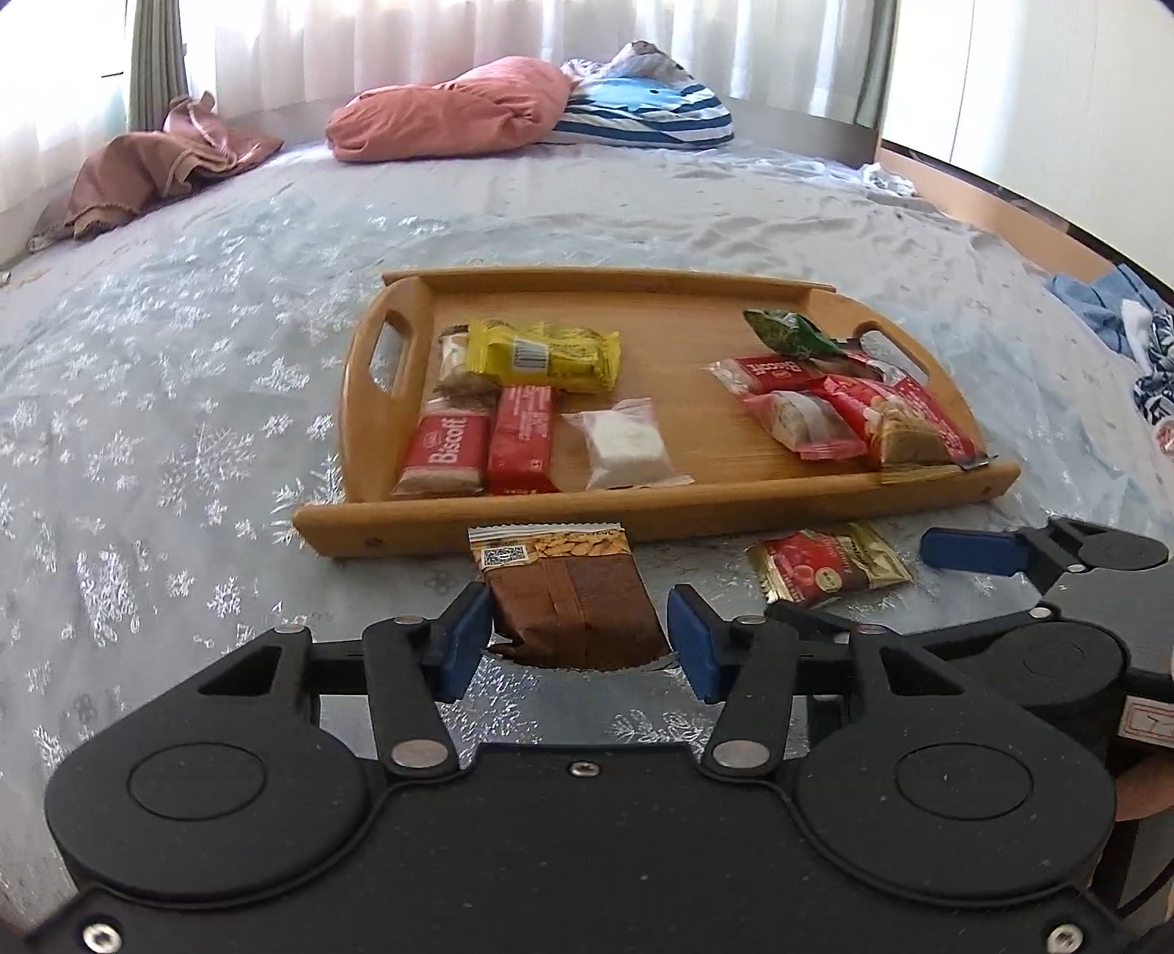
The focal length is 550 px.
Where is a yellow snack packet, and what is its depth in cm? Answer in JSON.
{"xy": [569, 359], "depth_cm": 28.1}
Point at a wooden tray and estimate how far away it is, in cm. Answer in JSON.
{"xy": [679, 323], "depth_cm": 37.4}
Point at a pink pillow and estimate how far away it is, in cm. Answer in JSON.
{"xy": [507, 104], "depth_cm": 90.4}
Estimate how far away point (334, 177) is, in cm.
81.8
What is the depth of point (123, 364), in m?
0.304
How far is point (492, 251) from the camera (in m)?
0.475
